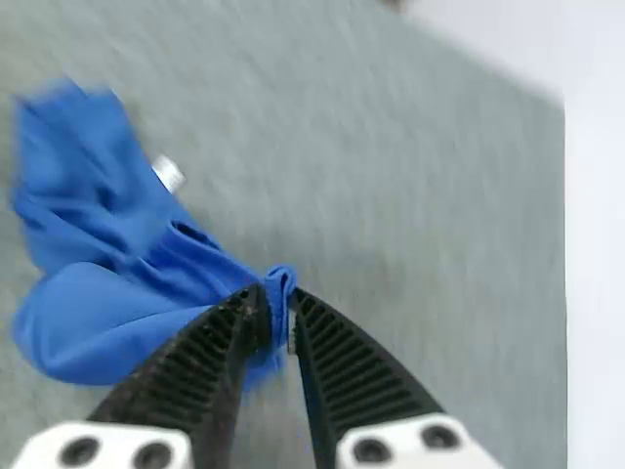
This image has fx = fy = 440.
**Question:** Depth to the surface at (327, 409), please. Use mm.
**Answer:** approximately 89 mm

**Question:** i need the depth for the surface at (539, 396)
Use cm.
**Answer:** approximately 42 cm

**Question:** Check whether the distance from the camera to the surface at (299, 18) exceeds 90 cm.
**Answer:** no

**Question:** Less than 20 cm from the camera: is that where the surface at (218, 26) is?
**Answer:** no

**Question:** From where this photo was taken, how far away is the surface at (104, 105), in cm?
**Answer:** approximately 32 cm

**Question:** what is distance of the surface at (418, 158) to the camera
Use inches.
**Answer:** approximately 17 in

